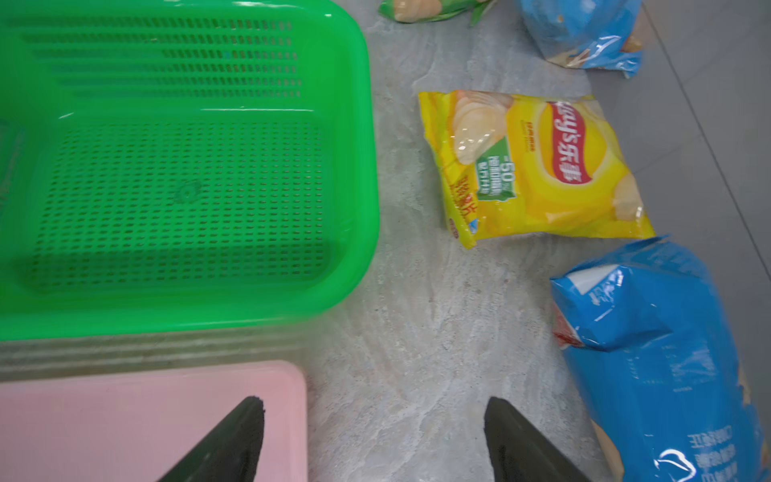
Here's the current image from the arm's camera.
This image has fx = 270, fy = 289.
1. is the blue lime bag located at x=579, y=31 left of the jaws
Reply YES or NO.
NO
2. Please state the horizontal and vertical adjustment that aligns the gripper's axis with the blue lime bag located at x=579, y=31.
The alignment correction needed for the blue lime bag located at x=579, y=31 in the end effector's frame is 22.2 centimetres right and 16.1 centimetres up.
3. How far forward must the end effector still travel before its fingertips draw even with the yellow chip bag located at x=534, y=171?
Still 19.1 centimetres.
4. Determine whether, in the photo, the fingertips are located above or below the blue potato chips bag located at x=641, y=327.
In the photo, the fingertips are below the blue potato chips bag located at x=641, y=327.
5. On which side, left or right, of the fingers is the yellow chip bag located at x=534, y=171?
Right, as far as I can tell.
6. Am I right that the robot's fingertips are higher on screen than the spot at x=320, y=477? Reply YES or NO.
YES.
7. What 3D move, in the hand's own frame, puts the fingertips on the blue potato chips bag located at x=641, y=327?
You'd move 20.2 centimetres right, 4.9 centimetres down and 9.9 centimetres forward.
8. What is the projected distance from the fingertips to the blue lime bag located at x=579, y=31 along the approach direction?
About 30.6 centimetres.
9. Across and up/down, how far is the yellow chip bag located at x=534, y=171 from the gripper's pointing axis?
In the tool frame, pointing the fingers straight at the yellow chip bag located at x=534, y=171 calls for a shift of 14.4 centimetres right and 4.1 centimetres up.
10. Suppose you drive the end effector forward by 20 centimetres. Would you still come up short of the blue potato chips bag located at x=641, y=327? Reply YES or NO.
NO
